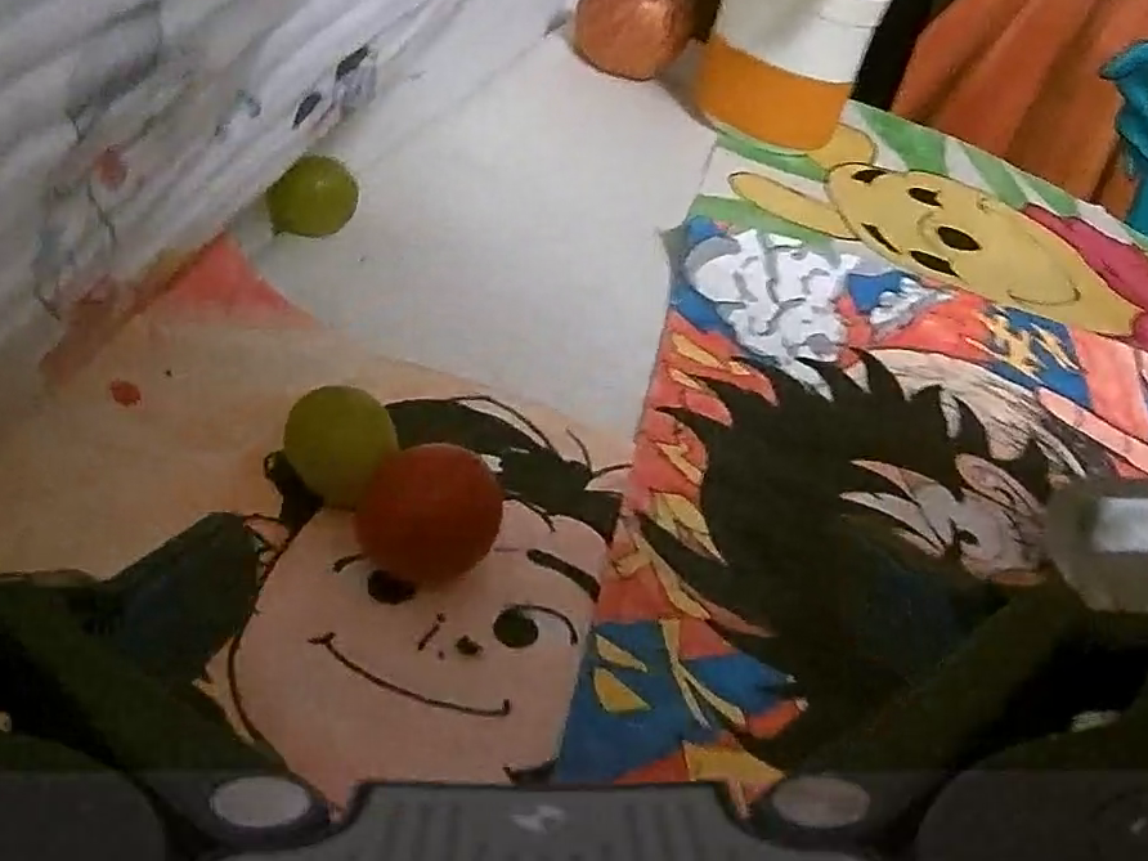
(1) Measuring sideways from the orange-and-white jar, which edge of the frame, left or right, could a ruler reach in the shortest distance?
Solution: Right.
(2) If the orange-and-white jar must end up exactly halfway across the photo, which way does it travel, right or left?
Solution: Left.
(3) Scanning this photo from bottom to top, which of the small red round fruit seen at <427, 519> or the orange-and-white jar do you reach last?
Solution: The orange-and-white jar.
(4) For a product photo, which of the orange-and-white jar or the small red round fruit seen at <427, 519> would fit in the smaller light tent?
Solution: The small red round fruit.
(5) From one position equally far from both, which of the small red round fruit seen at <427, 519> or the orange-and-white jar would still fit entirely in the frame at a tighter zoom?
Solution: The small red round fruit.
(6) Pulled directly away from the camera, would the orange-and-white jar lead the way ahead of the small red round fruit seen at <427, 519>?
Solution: Yes.
